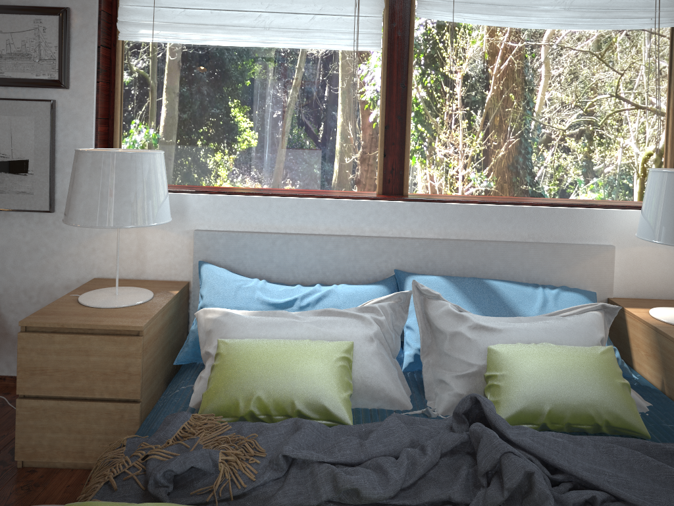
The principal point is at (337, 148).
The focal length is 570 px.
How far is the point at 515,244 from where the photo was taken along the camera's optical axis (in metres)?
2.54

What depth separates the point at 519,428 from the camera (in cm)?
151

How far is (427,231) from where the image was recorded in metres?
2.58

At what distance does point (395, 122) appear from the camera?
2708 mm

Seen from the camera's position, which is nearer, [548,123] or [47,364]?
[47,364]

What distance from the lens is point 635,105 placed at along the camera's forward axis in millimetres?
2707

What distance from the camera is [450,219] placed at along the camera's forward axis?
2583mm

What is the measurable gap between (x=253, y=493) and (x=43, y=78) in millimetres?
1991

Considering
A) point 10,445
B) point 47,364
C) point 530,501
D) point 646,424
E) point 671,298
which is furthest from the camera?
point 671,298

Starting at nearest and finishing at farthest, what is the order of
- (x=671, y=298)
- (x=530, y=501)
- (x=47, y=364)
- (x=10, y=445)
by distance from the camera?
(x=530, y=501) < (x=47, y=364) < (x=10, y=445) < (x=671, y=298)

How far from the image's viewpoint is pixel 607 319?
2236 mm

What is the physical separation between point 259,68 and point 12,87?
1103 millimetres

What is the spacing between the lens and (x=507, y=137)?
107 inches

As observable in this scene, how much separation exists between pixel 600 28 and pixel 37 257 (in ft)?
9.13

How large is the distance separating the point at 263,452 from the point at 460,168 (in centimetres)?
163

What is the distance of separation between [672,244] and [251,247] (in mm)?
1685

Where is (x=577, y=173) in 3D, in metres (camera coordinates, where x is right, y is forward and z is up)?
(1.14, 2.71, -0.12)

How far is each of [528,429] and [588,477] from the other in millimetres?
221

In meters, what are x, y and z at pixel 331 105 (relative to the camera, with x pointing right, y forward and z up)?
(-0.03, 2.72, 0.21)

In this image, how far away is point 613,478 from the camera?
4.24 feet

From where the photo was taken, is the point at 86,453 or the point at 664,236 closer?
the point at 86,453

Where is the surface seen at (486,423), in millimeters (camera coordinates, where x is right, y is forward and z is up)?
(394, 1511, -722)

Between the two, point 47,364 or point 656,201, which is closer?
point 47,364
